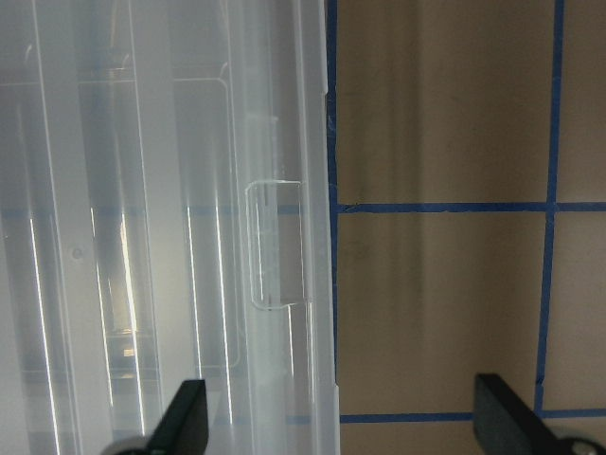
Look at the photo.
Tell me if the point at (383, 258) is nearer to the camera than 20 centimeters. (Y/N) N
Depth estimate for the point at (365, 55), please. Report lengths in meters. about 0.449 meters
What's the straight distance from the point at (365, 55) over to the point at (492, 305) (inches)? about 11.8 inches
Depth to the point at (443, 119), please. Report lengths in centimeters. about 45.8 centimeters
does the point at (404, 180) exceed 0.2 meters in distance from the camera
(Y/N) Y
